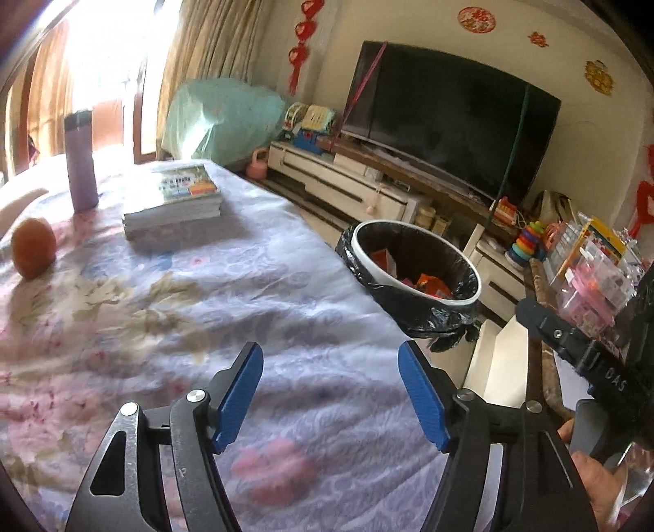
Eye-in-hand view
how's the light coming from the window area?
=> very bright, overexposed
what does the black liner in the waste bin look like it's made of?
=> thin plastic
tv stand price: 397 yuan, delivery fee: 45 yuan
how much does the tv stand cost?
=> the tv stand costs 397 yuan.
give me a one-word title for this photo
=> tabletop
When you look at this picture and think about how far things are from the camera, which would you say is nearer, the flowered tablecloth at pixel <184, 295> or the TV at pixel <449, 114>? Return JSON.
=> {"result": "flowered tablecloth"}
